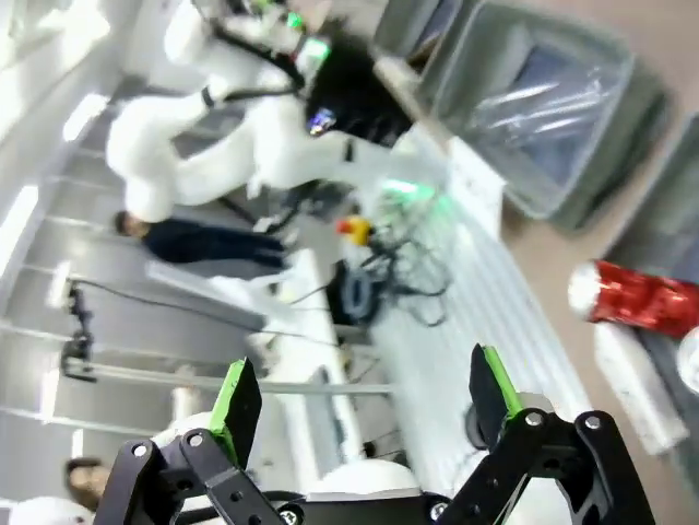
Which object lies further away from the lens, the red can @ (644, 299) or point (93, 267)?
Point (93, 267).
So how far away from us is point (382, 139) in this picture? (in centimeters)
257.3 cm.
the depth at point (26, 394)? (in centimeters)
215.0 cm.
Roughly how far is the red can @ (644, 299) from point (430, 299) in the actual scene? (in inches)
23.5 in.
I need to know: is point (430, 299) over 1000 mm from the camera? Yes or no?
No.
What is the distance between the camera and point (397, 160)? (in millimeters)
942 mm.
